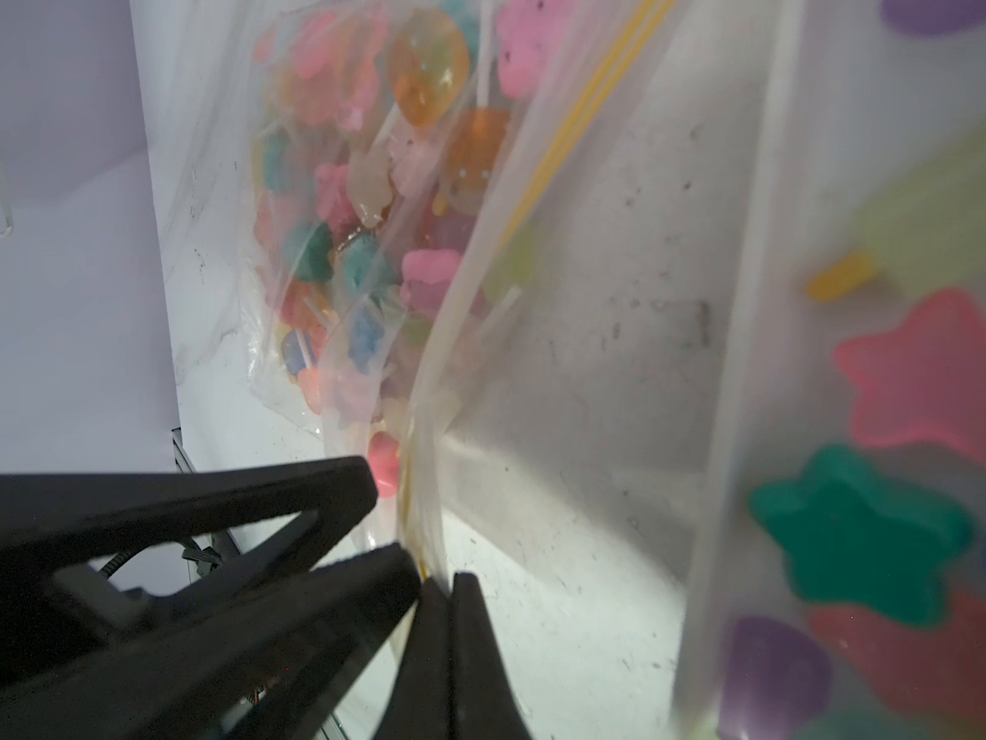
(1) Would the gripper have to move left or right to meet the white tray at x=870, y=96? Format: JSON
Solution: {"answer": "right"}
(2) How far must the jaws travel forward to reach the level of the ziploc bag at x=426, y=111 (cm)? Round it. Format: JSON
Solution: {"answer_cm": 6}
